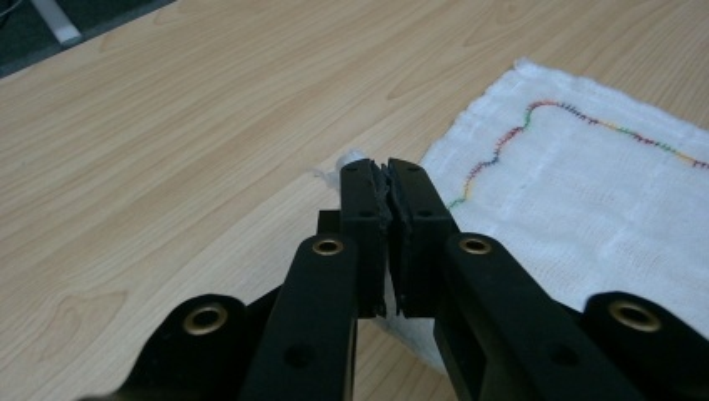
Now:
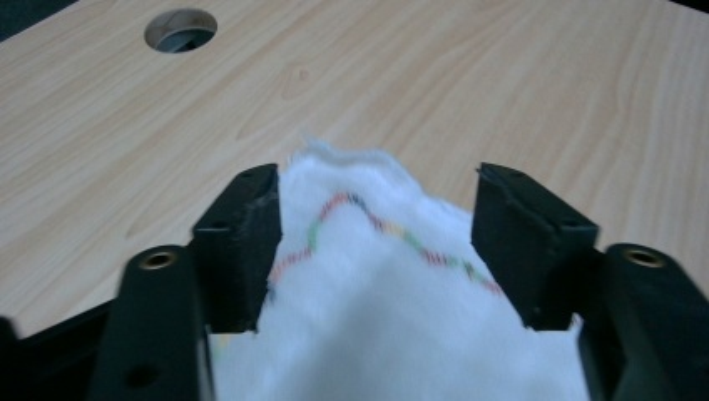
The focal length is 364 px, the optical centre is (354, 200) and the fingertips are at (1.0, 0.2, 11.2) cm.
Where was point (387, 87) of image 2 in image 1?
[586, 26]
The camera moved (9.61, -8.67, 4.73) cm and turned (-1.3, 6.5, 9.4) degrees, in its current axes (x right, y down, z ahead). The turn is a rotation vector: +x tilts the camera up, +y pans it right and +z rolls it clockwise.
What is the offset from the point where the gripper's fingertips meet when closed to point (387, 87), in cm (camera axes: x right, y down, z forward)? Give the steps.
Match in image 1: (586, 26)
Lens distortion: small
Without the rotation = (586, 26) rotated by (1.3, -6.5, -9.4) degrees = (504, -5)
Shift in x = 504 - 387 = 117 px
Pixels from centre = 504 - 354 = 150 px
Depth = (focal length * move right - pixels from centre * move ahead) / shift = (364 * 9.61 - 150 * 4.73) / 117 = (3498.04 - 709.5) / 117 = 2788.54 / 117 = 23.8 cm
Right of the camera = (x - centre x) * depth / focal length = (387 - 354) * 23.8 / 364 = 2.2 cm
Down from the camera = (y - centre y) * depth / focal length = (87 - 200) * 23.8 / 364 = -7.4 cm
Offset = (right, down, depth) - fingertips = (2.2, -7.4, 23.8) - (1.0, 0.2, 11.2) = (1.2, -7.6, 12.6) cm
Would the fingertips close on that exact spot? no
